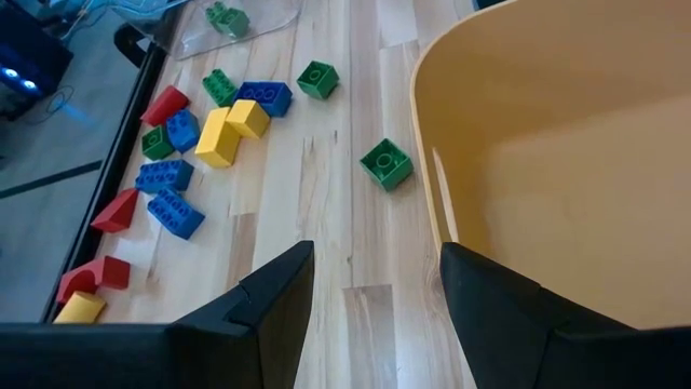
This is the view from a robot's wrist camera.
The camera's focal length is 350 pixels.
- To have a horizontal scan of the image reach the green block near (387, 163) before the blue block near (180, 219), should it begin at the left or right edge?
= right
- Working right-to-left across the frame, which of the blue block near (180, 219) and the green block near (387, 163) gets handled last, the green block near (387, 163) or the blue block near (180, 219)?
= the blue block
